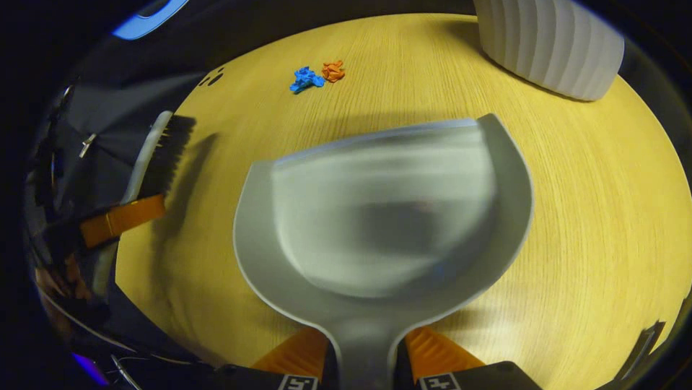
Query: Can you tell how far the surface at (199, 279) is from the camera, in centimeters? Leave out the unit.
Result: 20.7
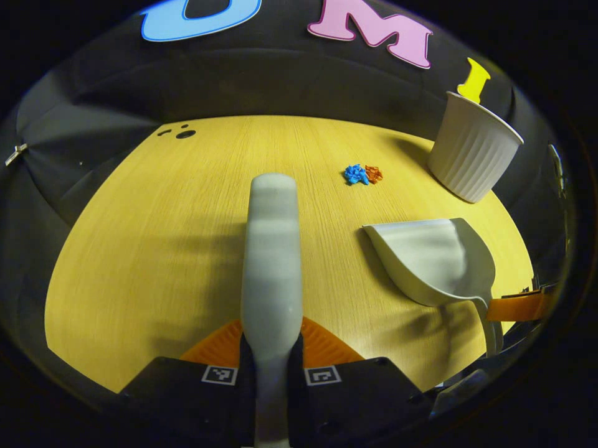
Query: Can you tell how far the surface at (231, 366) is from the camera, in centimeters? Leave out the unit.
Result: 6.8
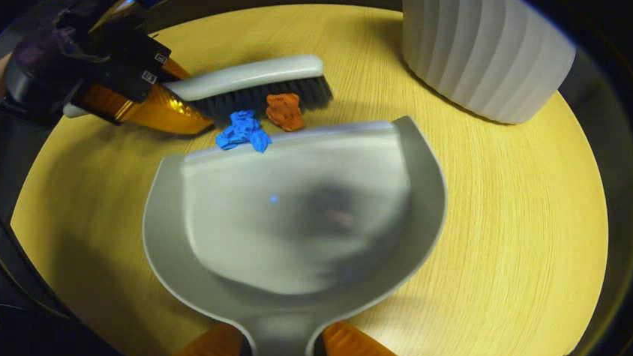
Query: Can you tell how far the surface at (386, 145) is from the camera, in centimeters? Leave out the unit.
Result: 18.1
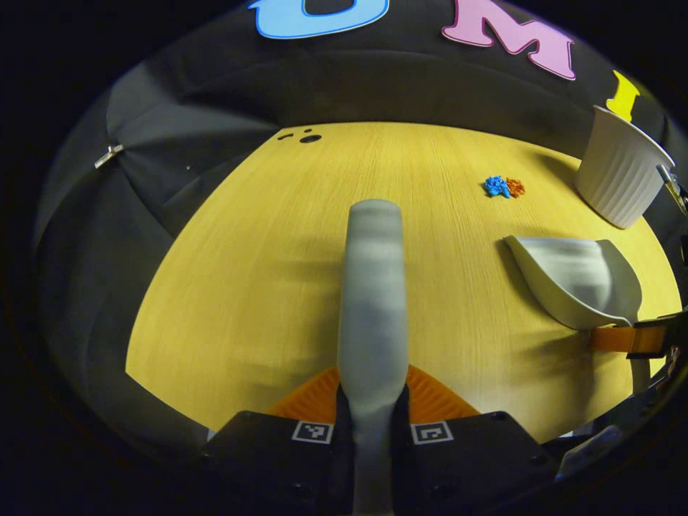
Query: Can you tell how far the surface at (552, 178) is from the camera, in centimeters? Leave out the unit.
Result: 30.3
